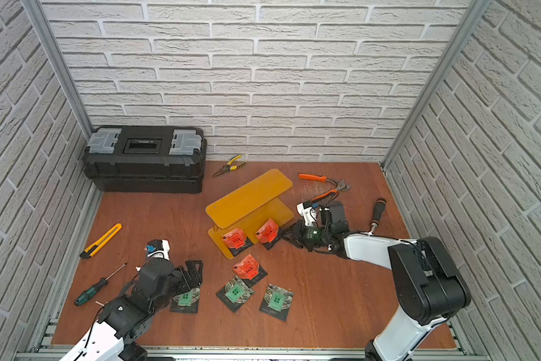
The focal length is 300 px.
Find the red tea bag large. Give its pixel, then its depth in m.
(235, 240), 0.988 m
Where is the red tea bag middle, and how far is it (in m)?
(248, 270), 0.933 m
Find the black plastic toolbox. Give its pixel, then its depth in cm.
(117, 160), 100.0 cm
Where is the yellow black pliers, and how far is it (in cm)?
(229, 167), 120.4 cm
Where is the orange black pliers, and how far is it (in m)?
(341, 185), 1.148 m
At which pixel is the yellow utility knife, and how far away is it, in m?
(94, 247), 0.969 m
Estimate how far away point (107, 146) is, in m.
1.029
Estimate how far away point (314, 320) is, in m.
0.847
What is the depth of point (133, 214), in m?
1.070
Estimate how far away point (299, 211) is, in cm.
92.7
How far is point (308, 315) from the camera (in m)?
0.856
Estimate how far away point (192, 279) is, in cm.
73.0
